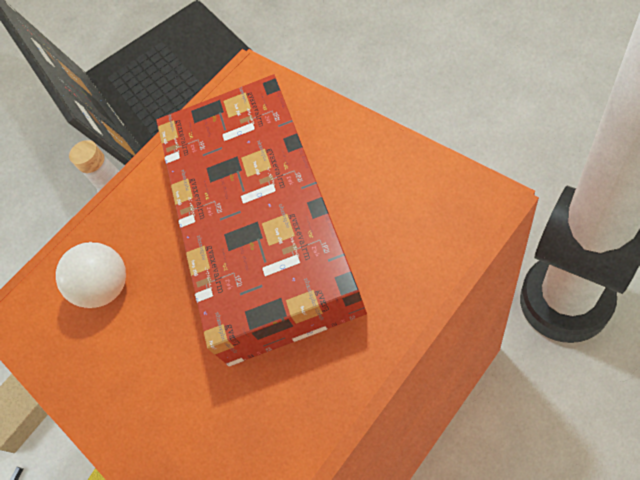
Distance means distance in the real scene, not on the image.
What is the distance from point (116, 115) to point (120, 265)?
0.607 m

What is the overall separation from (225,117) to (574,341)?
455 mm

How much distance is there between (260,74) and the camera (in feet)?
1.525

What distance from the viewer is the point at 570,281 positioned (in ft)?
1.803

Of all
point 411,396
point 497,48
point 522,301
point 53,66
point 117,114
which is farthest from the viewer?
point 117,114

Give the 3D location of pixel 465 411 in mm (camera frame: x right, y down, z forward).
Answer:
(158, 186, 622)

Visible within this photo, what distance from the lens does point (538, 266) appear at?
64.6 cm

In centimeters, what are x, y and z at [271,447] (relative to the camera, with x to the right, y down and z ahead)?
(-2.7, 11.7, 32.5)

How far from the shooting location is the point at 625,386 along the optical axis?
0.603m

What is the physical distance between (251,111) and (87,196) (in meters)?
0.567

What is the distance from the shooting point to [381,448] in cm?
38.0

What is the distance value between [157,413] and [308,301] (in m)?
0.119

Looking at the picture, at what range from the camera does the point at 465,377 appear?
531 mm

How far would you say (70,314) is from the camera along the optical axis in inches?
15.48

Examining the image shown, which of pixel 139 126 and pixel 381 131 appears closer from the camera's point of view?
pixel 381 131

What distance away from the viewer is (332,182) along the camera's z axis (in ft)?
1.318

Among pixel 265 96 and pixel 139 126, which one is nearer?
pixel 265 96
